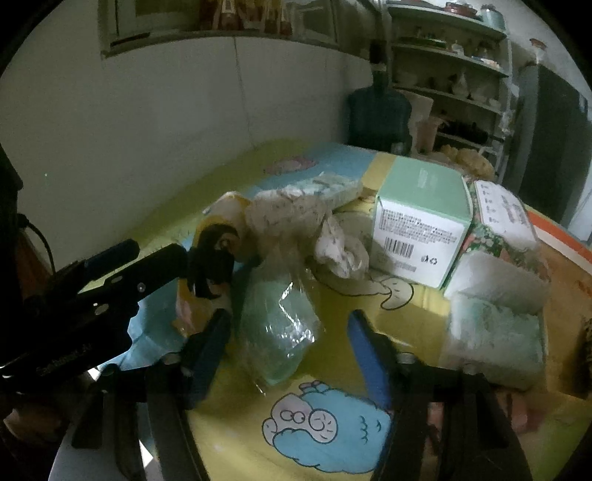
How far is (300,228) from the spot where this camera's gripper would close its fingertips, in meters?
0.050

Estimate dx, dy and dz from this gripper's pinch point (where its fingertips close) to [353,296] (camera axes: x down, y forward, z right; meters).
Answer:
(-0.004, 0.030, 0.044)

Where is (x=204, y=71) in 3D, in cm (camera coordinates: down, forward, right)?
(-31.0, 27.8, -14.9)

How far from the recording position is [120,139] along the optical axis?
0.216m

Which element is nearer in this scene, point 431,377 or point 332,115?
point 431,377

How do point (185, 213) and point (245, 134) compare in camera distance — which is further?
point (245, 134)

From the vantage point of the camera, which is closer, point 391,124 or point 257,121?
point 257,121

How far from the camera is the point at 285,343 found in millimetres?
113

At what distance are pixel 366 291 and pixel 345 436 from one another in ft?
0.338

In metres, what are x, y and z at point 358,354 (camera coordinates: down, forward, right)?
(0.048, 0.096, 0.031)

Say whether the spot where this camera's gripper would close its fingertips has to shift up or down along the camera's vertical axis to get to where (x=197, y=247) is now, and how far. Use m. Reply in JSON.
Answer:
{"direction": "up", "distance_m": 0.040}

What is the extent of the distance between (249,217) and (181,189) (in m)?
0.264

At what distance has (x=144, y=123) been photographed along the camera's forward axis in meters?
0.238

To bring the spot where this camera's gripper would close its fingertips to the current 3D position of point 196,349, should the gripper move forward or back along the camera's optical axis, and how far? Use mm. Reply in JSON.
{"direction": "back", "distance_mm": 49}

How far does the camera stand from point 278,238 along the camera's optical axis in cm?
13.4

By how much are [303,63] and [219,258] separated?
0.638 metres

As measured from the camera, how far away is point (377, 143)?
2.697ft

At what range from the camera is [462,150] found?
0.873m

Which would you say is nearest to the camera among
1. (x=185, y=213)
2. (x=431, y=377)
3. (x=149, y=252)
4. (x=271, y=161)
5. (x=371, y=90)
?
(x=431, y=377)

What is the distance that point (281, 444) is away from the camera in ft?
0.303

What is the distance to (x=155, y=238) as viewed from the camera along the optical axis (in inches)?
9.82

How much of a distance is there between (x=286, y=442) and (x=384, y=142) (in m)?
0.981

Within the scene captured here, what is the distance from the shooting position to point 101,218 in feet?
0.762

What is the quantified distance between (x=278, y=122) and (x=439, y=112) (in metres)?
1.773

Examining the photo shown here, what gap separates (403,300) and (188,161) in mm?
366

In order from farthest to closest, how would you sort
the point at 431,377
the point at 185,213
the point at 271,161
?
the point at 271,161
the point at 185,213
the point at 431,377

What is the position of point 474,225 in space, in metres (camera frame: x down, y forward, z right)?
(-0.019, 0.120, 0.127)
